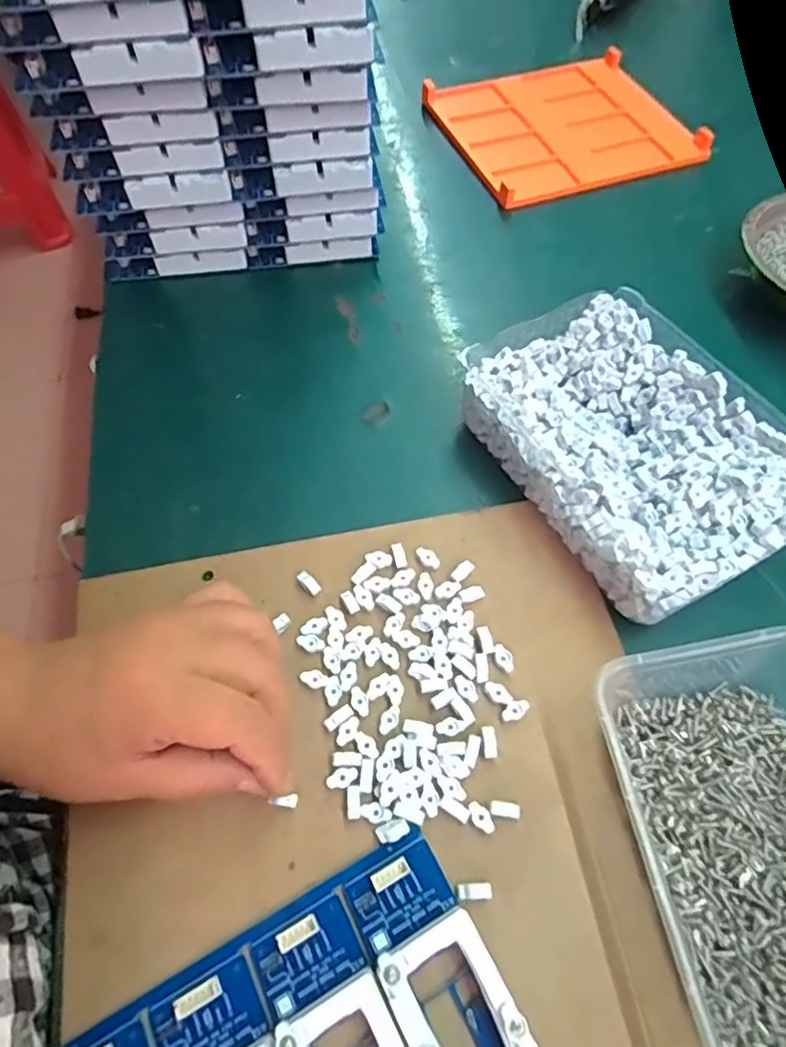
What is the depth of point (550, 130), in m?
0.530
